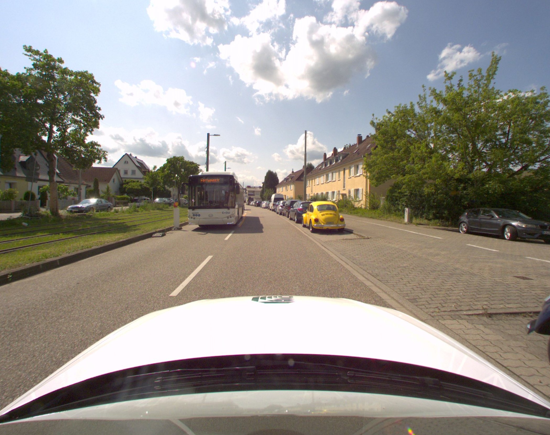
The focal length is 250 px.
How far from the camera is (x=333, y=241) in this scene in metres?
9.54

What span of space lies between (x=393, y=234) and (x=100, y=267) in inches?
410

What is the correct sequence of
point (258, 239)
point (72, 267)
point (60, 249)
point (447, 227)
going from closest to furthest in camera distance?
1. point (72, 267)
2. point (60, 249)
3. point (258, 239)
4. point (447, 227)

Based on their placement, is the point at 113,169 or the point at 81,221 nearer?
the point at 81,221

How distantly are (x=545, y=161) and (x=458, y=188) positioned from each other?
586 cm

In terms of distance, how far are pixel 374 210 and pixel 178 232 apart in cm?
1643

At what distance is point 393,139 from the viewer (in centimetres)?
1931

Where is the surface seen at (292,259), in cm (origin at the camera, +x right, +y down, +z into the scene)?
(46, 108, 674)

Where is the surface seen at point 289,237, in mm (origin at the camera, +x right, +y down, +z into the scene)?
(621, 798, 10855)

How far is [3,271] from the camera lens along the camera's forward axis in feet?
16.7

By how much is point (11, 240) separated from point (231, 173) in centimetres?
1055

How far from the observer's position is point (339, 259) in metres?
6.66

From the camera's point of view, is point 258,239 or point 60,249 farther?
point 258,239

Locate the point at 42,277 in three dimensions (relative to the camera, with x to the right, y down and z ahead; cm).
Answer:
(-491, 122, 533)

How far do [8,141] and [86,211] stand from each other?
25.5 feet

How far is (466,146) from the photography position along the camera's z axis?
15280 millimetres

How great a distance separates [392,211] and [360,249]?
1464 cm

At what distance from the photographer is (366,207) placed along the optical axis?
27769 mm

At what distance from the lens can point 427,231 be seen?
478 inches

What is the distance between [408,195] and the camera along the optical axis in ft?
64.0

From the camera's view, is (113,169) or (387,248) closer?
(387,248)

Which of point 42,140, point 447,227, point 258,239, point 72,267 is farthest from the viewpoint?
point 42,140

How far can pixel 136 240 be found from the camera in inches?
395
